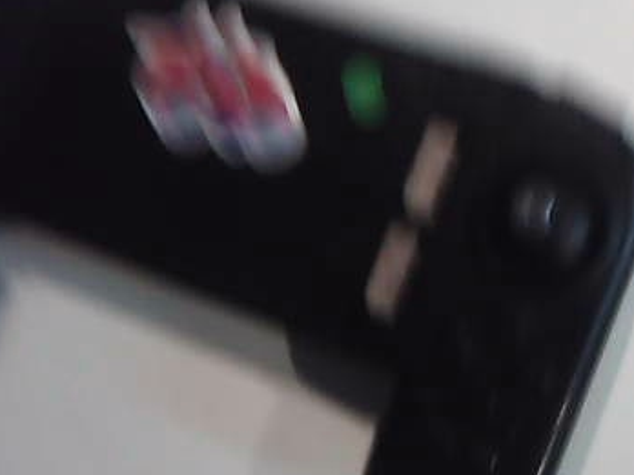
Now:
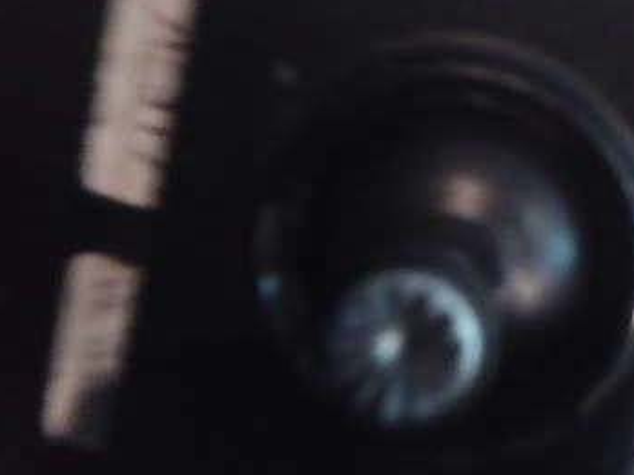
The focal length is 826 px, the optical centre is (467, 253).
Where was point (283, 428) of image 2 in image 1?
[477, 273]
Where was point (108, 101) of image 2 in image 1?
[427, 152]
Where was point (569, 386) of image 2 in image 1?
[590, 264]
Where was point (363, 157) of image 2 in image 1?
[521, 172]
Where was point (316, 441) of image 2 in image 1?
[489, 279]
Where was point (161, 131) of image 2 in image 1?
[446, 163]
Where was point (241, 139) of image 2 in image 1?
[478, 163]
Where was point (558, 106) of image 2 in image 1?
[593, 157]
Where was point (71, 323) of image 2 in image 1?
[393, 238]
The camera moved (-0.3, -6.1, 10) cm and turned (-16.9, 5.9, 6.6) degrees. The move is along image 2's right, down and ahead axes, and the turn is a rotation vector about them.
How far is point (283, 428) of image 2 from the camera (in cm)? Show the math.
Match in image 1: (477, 273)
Lens distortion: small
Without the rotation = (477, 273) rotated by (16.9, -5.9, -6.6) degrees = (378, 27)
Parallax in y = 27 - 428 = -401 px
Pixels from centre = 27 - 253 = -226 px
Depth = (focal length * move down - pixels from centre * move ahead) / parallax = (826 * (-6.1) - (-226) * 10) / (-401) = (-5038.6 - (-2260)) / (-401) = -2778.6 / (-401) = 6.9 cm
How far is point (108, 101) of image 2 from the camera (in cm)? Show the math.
Match in image 1: (427, 152)
Lens distortion: small
Without the rotation = (427, 152) rotated by (16.9, -5.9, -6.6) degrees = (306, -104)
Parallax in y = -104 - 101 = -205 px
Pixels from centre = -104 - 253 = -357 px
Depth = (focal length * move down - pixels from centre * move ahead) / parallax = (826 * (-6.1) - (-357) * 10) / (-205) = (-5038.6 - (-3570)) / (-205) = -1468.6 / (-205) = 7.2 cm
